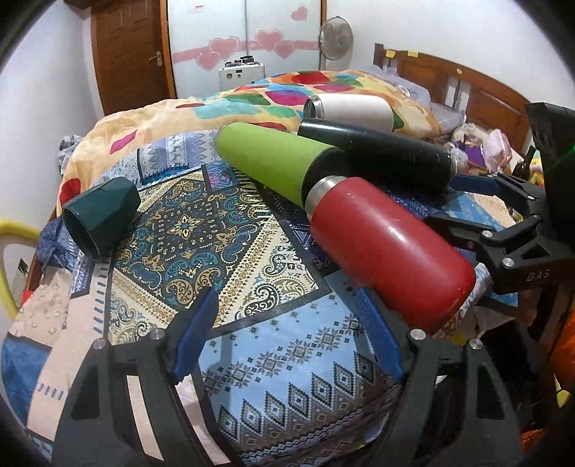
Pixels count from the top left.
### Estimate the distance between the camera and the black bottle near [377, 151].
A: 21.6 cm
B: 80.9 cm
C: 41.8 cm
A

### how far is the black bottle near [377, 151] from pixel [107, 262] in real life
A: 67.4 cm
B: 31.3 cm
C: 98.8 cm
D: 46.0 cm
B

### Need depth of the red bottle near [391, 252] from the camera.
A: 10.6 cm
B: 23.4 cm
A

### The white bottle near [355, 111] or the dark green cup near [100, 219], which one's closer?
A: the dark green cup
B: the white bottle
A

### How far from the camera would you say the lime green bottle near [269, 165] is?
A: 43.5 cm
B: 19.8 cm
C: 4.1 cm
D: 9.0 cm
B

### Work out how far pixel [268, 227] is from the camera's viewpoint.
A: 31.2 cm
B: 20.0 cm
B

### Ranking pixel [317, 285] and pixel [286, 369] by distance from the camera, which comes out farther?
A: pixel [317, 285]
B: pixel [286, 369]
A

